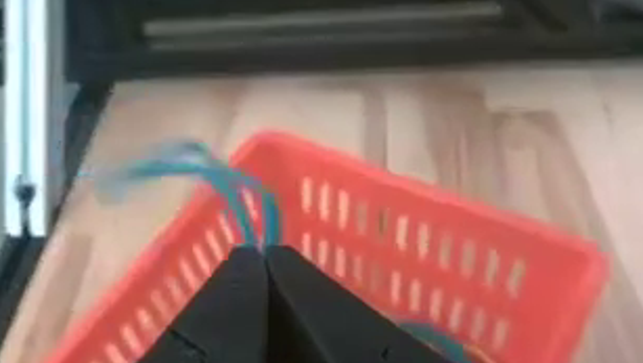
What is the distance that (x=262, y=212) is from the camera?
0.239 m

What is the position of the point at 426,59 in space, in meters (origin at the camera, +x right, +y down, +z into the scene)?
(0.049, -0.059, 0.342)

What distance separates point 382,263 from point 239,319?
160 millimetres

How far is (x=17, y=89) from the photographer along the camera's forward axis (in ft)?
0.927

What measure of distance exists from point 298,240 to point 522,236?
0.271 feet

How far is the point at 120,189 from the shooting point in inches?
11.86

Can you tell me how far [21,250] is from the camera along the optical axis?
0.278 m

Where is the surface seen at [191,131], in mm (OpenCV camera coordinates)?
(-64, -24, 325)

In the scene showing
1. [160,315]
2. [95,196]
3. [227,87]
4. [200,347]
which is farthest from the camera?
[227,87]

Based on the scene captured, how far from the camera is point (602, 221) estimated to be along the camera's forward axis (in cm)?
27.4

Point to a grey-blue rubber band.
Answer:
(193, 177)

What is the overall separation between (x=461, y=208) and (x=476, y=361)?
0.051 meters

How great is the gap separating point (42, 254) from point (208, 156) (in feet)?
0.283

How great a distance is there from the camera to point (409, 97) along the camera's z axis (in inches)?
13.01

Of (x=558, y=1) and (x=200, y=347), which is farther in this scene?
(x=558, y=1)

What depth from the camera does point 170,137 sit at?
0.324 meters

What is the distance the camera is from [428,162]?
0.985 feet

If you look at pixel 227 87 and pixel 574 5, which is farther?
pixel 227 87
